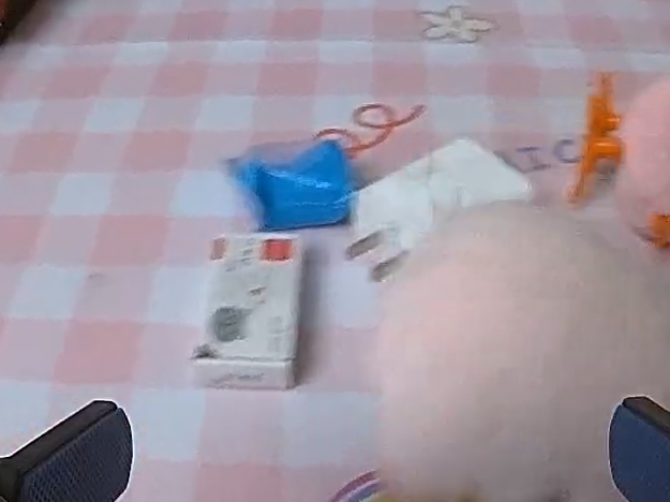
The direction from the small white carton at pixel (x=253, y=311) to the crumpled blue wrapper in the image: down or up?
Up.
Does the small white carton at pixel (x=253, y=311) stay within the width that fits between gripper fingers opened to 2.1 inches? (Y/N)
Y.
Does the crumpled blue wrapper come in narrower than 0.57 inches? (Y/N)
N.
